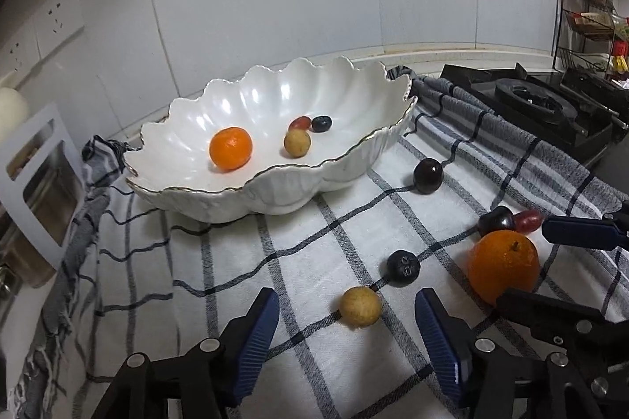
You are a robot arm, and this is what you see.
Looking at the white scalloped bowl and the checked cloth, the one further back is the white scalloped bowl.
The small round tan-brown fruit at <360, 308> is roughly twenty-two millimetres across.
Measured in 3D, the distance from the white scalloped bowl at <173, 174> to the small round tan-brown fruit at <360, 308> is two hundred fifteen millimetres.
